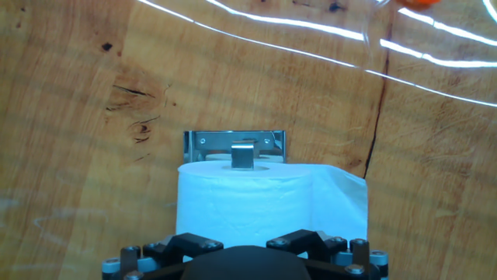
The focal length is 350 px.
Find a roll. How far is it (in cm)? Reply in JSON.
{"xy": [242, 207], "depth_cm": 24.2}
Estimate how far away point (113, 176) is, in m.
0.357
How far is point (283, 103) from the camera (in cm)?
36.0
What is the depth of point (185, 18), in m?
0.356
